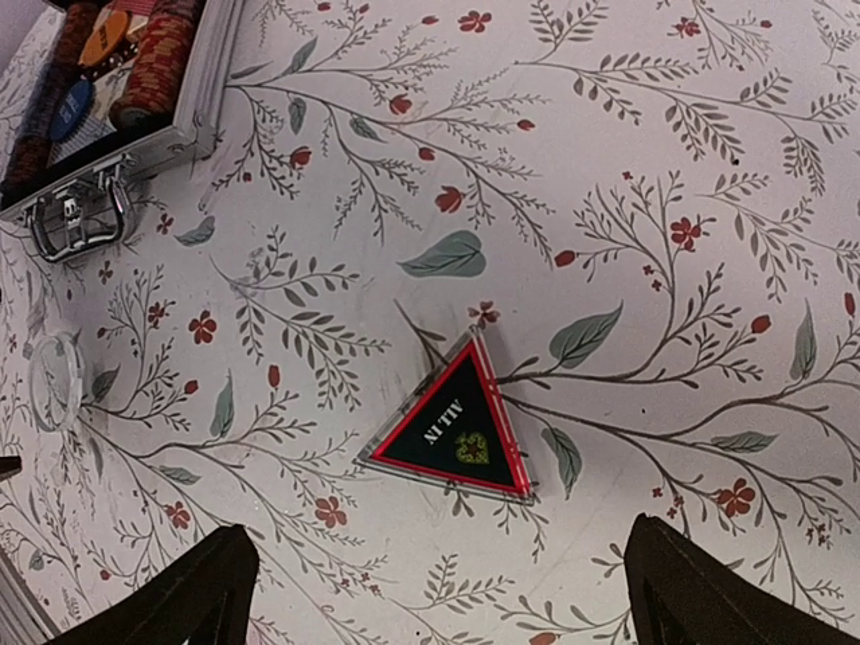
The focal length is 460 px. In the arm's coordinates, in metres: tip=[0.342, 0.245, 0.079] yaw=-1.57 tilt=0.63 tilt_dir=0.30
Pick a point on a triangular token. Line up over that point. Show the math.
Triangular token: pixel (449, 433)
Going straight down, the gripper lands at: (478, 491)
Offset right in the image ≈ -0.010 m
Offset up in the image ≈ 0.022 m
Image right, in the arm's axes = (cos(yaw), sin(yaw)) = (cos(-1.57), sin(-1.57)) = (0.001, -1.000)
Image up, in the arm's axes = (-sin(yaw), cos(yaw)) = (1.000, 0.001)
Move = offset right · image right + offset up · image up = -0.010 · (0.001, -1.000) + 0.022 · (1.000, 0.001) = (0.022, 0.010) m
New position = tip + move = (0.342, 0.245) + (0.022, 0.010) = (0.364, 0.255) m
Length of the move = √(0.022² + 0.010²) = 0.024 m
Lined up before moving (within 0.02 m)? 0.024 ≥ 0.02, so no
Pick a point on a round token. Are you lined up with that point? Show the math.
Round token: pixel (75, 104)
Going straight down, the gripper lands at: (478, 491)
Offset right in the image ≈ -0.254 m
Offset up in the image ≈ 0.224 m
Image right, in the arm's axes = (cos(yaw), sin(yaw)) = (cos(-1.57), sin(-1.57)) = (0.001, -1.000)
Image up, in the arm's axes = (-sin(yaw), cos(yaw)) = (1.000, 0.001)
Move = offset right · image right + offset up · image up = -0.254 · (0.001, -1.000) + 0.224 · (1.000, 0.001) = (0.224, 0.254) m
New position = tip + move = (0.342, 0.245) + (0.224, 0.254) = (0.566, 0.499) m
Length of the move = √(0.224² + 0.254²) = 0.339 m
Lined up (within 0.02 m)? 0.339 ≥ 0.02, so no
